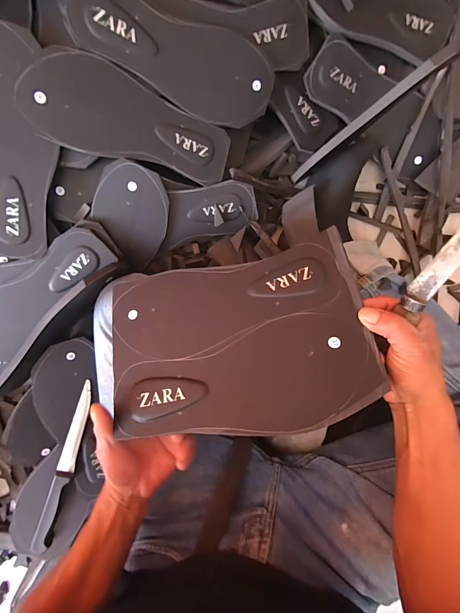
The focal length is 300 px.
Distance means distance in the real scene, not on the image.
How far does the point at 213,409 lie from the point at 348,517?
0.808ft

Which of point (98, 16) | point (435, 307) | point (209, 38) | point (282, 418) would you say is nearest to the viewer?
point (282, 418)

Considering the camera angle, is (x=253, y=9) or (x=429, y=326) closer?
(x=429, y=326)

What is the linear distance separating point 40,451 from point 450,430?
53.8 cm

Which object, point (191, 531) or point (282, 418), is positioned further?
point (191, 531)

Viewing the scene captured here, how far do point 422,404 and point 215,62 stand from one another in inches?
18.07

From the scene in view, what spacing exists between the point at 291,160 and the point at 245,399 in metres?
0.391

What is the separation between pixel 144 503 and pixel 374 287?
399 millimetres

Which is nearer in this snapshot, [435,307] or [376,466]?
[376,466]

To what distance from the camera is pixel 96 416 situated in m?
0.277

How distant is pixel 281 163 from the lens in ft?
1.575

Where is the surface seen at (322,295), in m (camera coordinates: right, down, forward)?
(0.091, -0.011, 0.294)

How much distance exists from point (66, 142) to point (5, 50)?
0.098 meters

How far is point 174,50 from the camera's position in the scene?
1.200 feet

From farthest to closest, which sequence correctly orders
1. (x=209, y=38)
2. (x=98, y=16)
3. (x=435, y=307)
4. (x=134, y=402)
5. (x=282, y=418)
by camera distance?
(x=435, y=307)
(x=209, y=38)
(x=98, y=16)
(x=134, y=402)
(x=282, y=418)

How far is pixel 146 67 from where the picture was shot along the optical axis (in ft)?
1.193

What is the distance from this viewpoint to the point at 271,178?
19.44 inches

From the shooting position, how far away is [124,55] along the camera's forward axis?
0.353 meters

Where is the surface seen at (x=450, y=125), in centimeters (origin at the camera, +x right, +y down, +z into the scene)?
(32.8, -27.0, 44.6)

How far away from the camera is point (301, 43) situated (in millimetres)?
402

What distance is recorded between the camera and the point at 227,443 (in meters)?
0.389

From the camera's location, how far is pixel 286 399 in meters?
0.270

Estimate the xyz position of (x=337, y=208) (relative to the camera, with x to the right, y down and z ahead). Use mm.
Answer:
(165, -151, 460)
